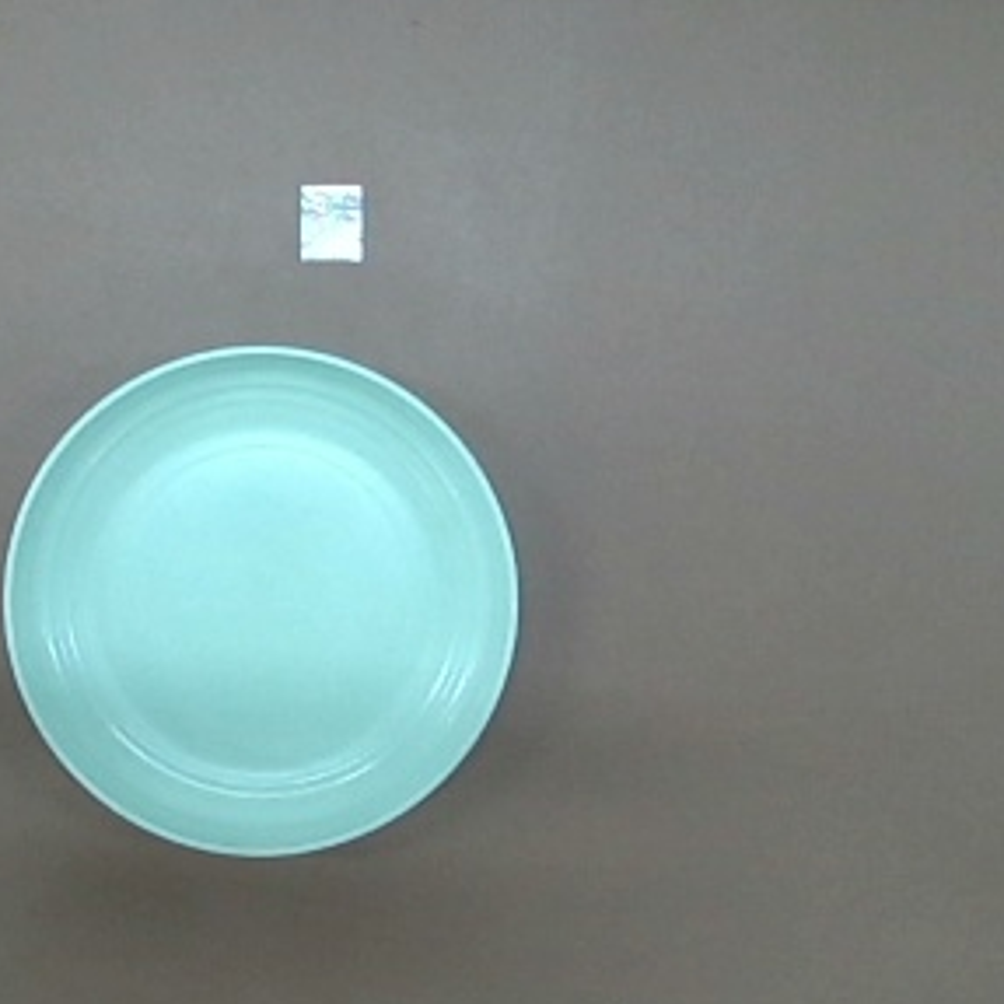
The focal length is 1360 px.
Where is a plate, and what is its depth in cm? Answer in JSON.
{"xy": [260, 557], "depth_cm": 54.2}
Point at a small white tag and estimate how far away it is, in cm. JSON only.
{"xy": [330, 204], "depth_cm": 53.5}
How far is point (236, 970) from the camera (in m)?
0.56
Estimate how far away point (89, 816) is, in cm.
55.6
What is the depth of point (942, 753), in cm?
55.1
